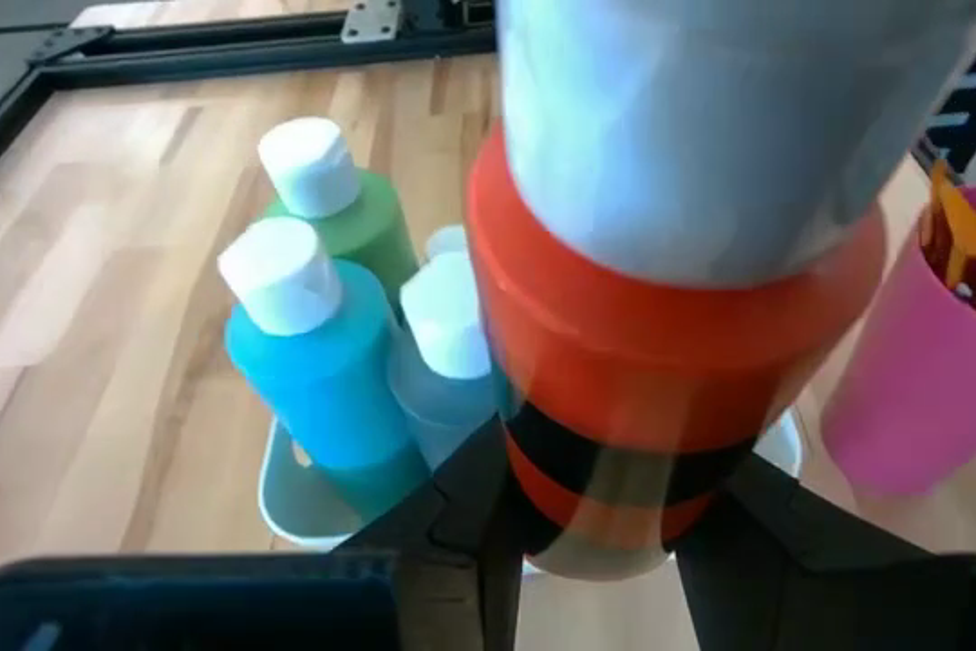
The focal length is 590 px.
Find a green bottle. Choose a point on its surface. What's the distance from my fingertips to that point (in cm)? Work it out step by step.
Where the fingertips would meet: pixel (594, 433), depth ~ 11.0 cm
Green bottle: pixel (337, 196), depth ~ 19.5 cm
Ahead = object depth - fingertip depth = 19.5 - 11.0 = 8.5 cm
Right of the fingertips ~ -7.8 cm
Down from the fingertips ~ -6.4 cm
Straight-line distance = sqrt(ahead**2 + right**2 + down**2) = sqrt(8.5**2 + (-7.8)**2 + (-6.4)**2) = 13.2 cm
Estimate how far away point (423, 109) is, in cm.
49.5
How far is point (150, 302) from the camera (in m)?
0.376
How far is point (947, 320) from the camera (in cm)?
19.0
